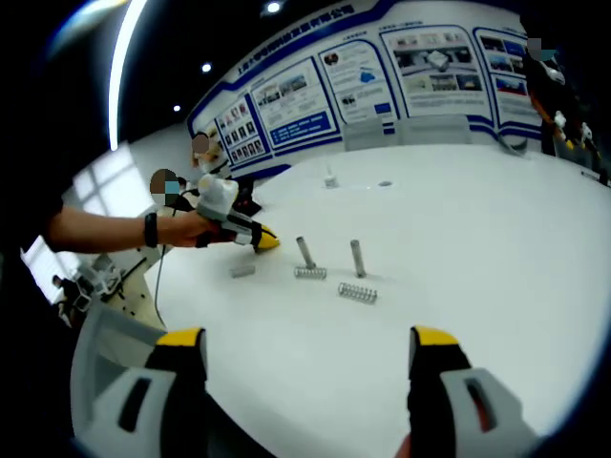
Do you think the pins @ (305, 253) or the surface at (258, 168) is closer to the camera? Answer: the pins @ (305, 253)
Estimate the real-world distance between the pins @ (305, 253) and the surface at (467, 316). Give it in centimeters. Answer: 24.2 cm
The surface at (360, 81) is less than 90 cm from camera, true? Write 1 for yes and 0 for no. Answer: 0
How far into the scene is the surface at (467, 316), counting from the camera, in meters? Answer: 0.156 m
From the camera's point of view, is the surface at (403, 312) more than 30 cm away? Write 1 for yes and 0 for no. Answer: 0
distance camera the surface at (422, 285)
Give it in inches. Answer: 8.6 in
